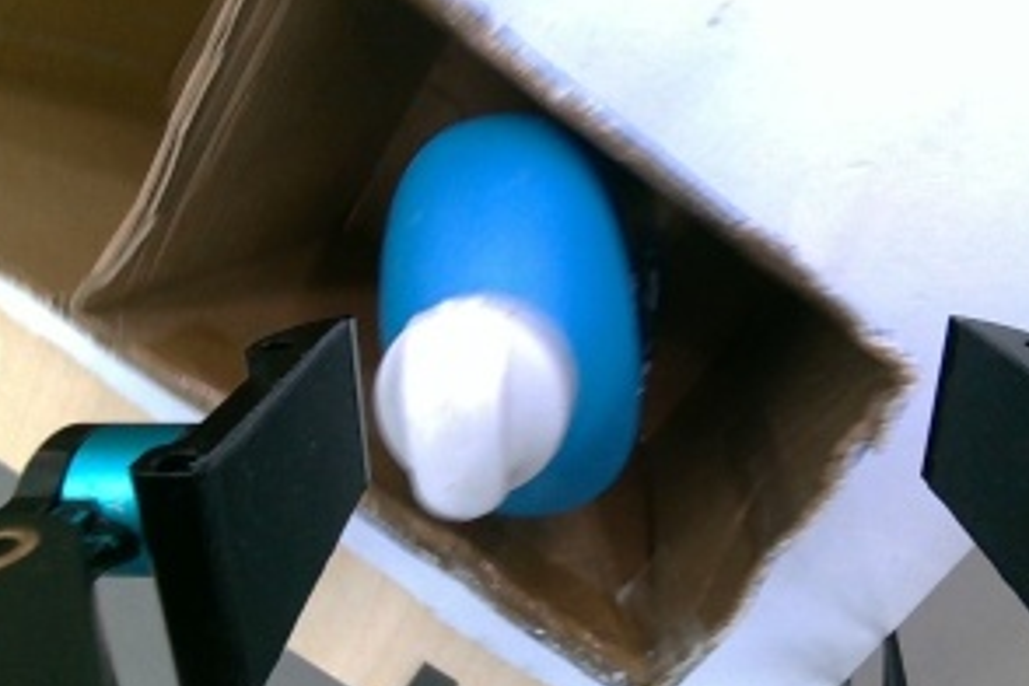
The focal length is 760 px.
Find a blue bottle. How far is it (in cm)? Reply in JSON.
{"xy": [516, 334], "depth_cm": 12.3}
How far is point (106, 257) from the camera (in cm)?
15.6
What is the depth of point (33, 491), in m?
0.075
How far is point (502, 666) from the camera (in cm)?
38.2
